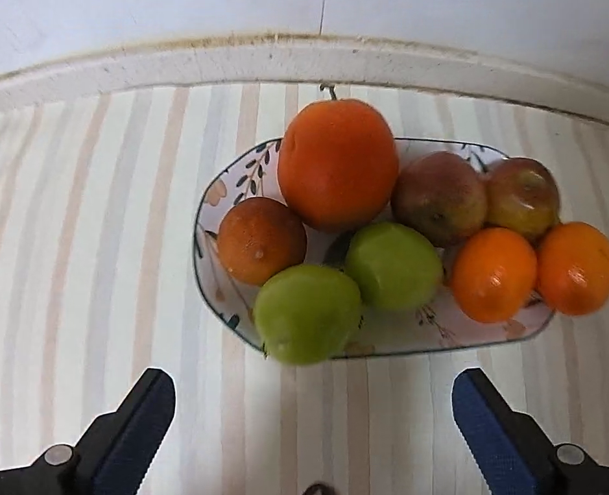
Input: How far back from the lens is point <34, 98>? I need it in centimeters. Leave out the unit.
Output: 32.0
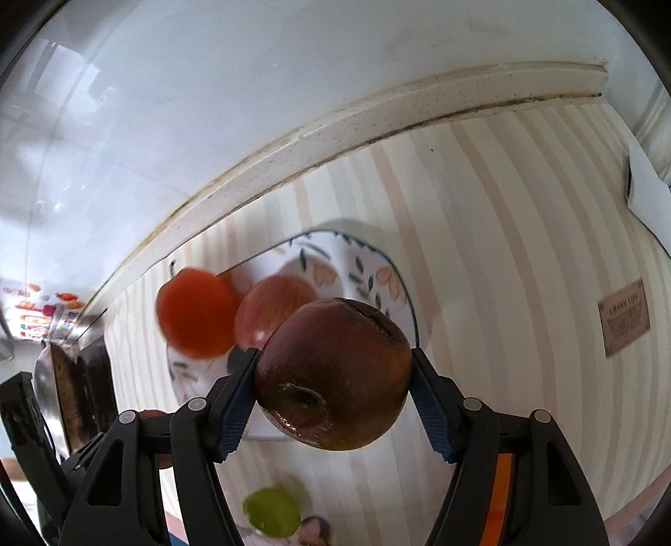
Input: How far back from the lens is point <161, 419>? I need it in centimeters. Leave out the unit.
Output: 6.6
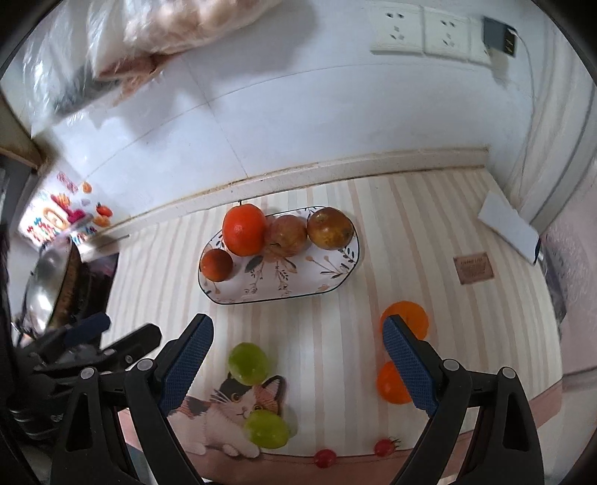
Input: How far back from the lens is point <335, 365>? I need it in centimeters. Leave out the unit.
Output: 28.8
